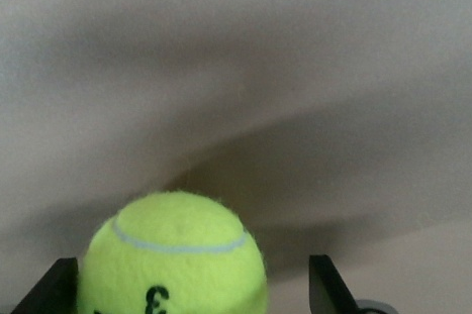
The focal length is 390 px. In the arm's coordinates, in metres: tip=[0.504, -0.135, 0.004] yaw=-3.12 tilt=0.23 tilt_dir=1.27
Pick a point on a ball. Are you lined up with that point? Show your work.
Ball: at (173, 279)
Spot straight below the gripper: (198, 248)
Offset right in the image ≈ -0.001 m
Offset up in the image ≈ 0.027 m, after correcting for the viewing angle (in raw pixels, the point is below the landing spot)
Image right, in the arm's axes = (cos(yaw), sin(yaw)) = (cos(-3.12), sin(-3.12)) = (-1.000, -0.022)
Image up, in the arm's axes = (-sin(yaw), cos(yaw)) = (0.022, -1.000)
Move = offset right × image right + offset up × image up = -0.001 × (-1.000, -0.022) + 0.027 × (0.022, -1.000) = (0.002, -0.027) m
Goal = tip + move = (0.504, -0.135) + (0.002, -0.027) = (0.506, -0.162) m
Distance to move = √(0.002² + (-0.027)²) = 0.027 m
Lined up (within 0.02 m)? 0.027 ≥ 0.02, so no
